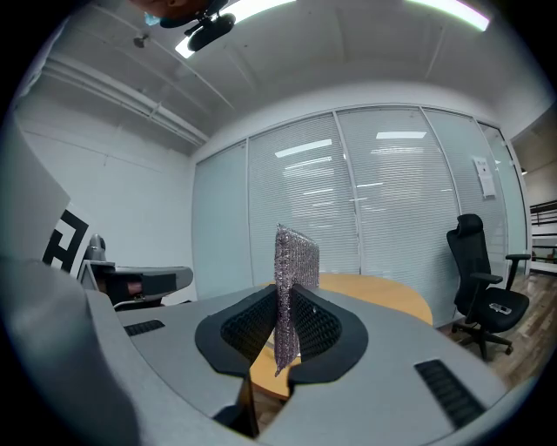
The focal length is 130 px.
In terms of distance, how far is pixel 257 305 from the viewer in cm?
7.6

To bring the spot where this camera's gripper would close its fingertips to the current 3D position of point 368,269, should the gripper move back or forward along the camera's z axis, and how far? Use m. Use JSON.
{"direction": "forward", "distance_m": 0.847}

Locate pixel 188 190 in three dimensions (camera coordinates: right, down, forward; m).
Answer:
(-1.540, -0.529, 1.837)

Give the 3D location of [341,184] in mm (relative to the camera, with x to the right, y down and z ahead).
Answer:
(518, -343, 1089)

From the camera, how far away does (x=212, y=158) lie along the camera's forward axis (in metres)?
1.71

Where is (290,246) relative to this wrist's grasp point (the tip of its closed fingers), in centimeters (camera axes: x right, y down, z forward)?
(1.3, -3.2, 0.5)

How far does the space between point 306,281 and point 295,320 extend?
3.7 centimetres

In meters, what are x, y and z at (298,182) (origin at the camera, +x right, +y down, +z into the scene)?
(0.144, -0.390, 1.234)

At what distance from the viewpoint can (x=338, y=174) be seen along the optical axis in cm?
110.3

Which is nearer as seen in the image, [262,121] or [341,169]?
[341,169]

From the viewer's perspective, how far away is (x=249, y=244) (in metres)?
1.39

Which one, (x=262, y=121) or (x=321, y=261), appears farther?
(x=262, y=121)

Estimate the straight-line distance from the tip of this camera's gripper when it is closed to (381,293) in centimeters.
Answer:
73.2

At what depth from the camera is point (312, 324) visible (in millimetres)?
72

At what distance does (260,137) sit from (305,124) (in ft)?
1.81

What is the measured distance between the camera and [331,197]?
1116 millimetres

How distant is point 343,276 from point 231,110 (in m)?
2.71

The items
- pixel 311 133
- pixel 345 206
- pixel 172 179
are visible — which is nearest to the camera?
pixel 345 206

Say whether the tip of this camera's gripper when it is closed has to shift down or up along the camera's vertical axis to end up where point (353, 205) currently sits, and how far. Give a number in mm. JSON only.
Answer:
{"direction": "up", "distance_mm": 205}

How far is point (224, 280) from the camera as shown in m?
1.49

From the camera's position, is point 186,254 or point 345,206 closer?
point 345,206

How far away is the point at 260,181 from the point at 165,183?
1498 millimetres

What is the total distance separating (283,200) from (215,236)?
1000mm

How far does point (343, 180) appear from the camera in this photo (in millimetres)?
1083

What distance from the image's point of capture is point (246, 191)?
1439mm

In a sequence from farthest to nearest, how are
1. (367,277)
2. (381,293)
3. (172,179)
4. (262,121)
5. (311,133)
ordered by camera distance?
(172,179), (262,121), (311,133), (367,277), (381,293)

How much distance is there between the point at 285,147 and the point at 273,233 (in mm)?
920
